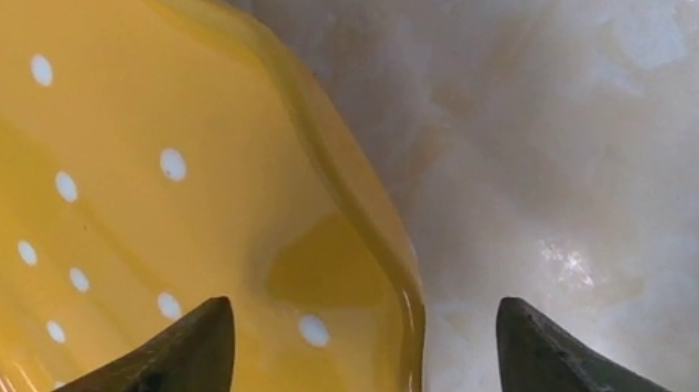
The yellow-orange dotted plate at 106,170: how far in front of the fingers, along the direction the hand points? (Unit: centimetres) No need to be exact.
The yellow-orange dotted plate at 106,170 is 3 centimetres ahead.
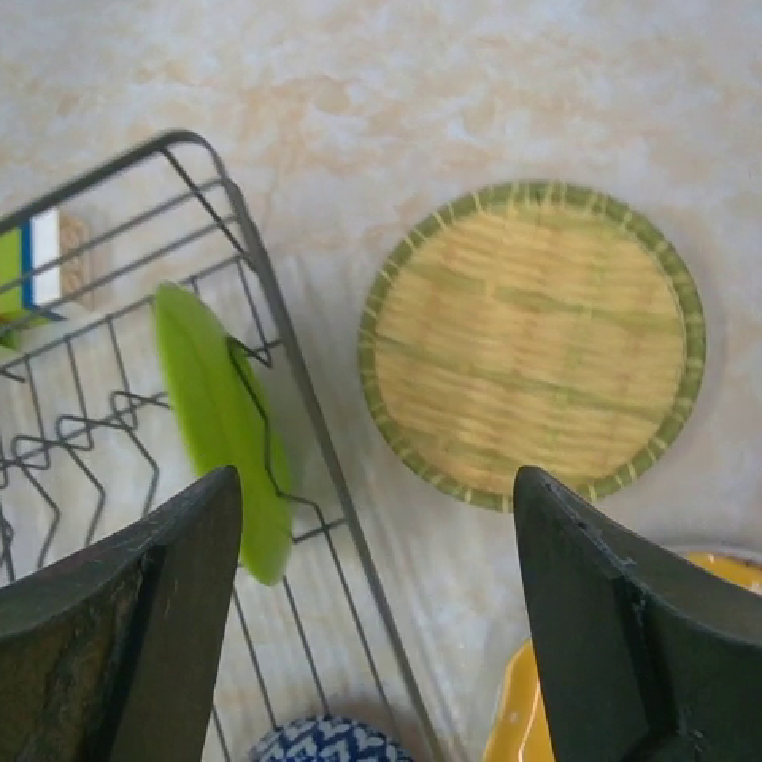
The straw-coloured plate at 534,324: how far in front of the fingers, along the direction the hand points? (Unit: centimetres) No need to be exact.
The straw-coloured plate at 534,324 is 19 centimetres ahead.
